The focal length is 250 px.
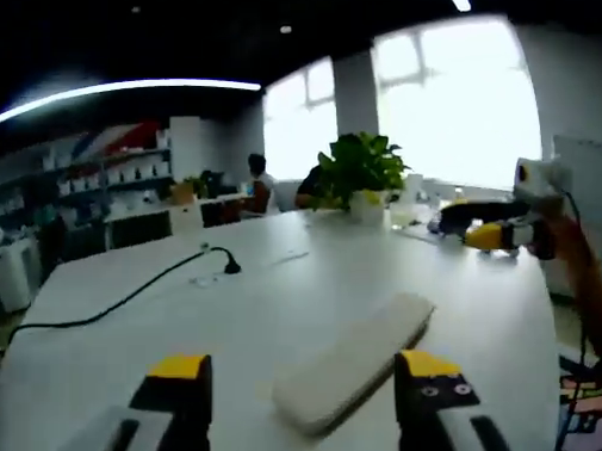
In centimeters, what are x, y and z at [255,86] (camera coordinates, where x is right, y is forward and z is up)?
(-75.2, 364.1, 231.7)

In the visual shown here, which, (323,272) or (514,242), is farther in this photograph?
(323,272)

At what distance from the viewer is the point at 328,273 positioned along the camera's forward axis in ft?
1.60

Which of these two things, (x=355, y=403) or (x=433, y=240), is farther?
(x=433, y=240)

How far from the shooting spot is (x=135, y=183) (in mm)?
3806

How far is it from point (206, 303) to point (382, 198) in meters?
0.74

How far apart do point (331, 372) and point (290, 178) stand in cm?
373.9

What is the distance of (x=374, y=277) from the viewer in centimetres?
45.5

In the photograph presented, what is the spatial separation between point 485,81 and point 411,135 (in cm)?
104.2

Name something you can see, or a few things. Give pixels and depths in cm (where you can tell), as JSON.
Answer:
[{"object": "potted plant", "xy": [360, 175], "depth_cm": 95.5}, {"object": "black cable", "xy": [140, 291]}, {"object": "white table", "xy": [155, 345], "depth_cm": 25.9}]

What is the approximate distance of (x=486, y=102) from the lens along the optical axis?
1.64 metres

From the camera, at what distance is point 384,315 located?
0.27m

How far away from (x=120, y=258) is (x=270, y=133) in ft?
12.21

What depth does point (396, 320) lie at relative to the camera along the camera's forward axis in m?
0.26

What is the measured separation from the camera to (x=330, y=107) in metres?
3.01

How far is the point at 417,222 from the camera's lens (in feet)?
3.10

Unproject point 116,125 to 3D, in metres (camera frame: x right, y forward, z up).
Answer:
(-3.457, 3.459, 1.953)

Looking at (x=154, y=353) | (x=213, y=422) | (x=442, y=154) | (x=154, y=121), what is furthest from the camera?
(x=154, y=121)
